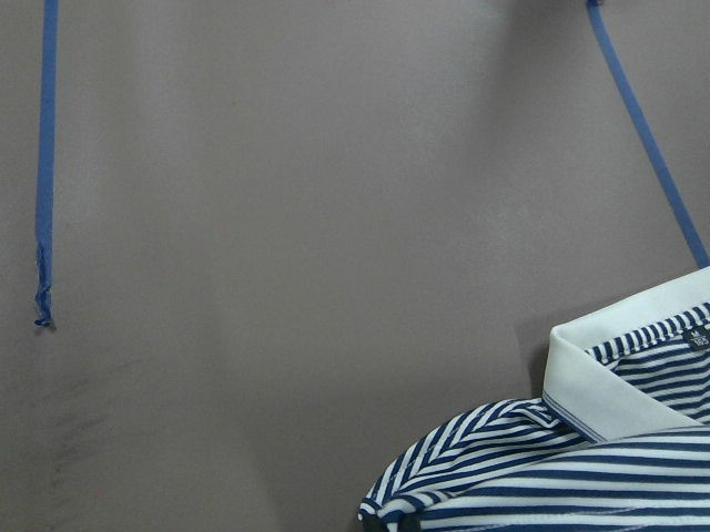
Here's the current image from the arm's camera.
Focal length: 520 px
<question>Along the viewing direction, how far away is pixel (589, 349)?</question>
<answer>It's 28.9 centimeters away.</answer>
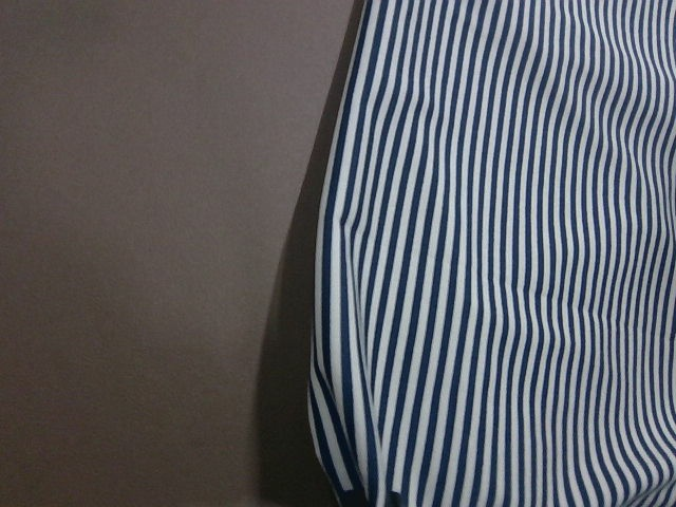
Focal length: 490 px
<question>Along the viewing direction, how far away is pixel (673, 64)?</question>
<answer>It's 26.7 centimeters away.</answer>
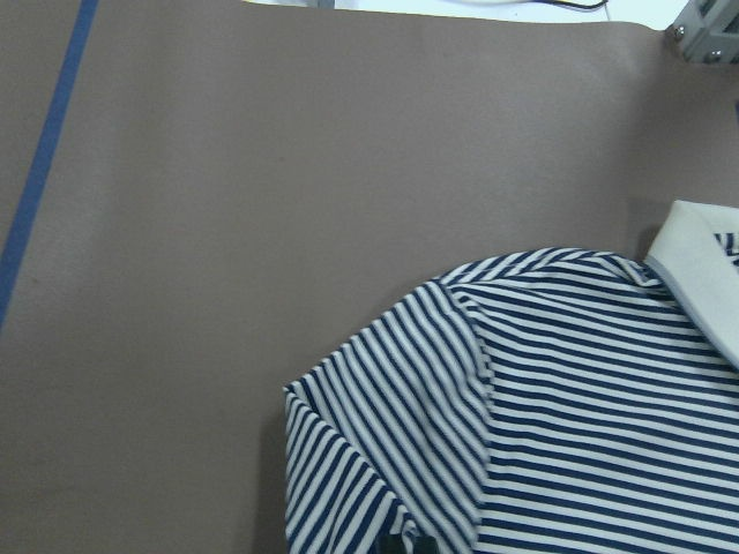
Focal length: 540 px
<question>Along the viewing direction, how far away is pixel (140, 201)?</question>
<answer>It's 27.0 centimeters away.</answer>
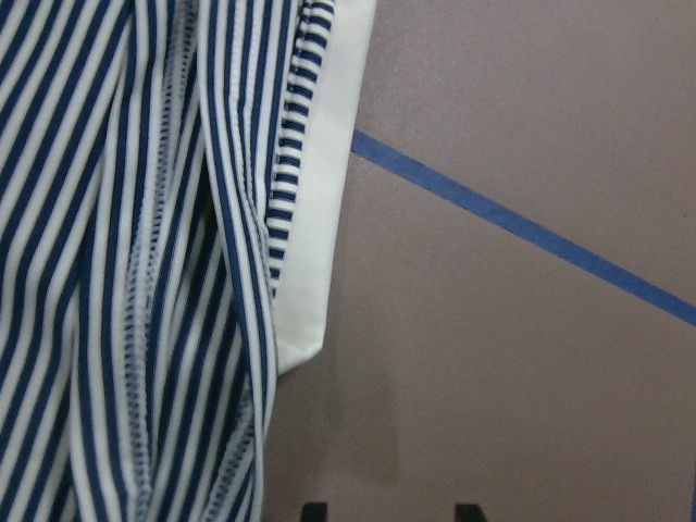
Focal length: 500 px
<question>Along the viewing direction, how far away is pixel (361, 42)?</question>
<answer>It's 19.5 centimeters away.</answer>
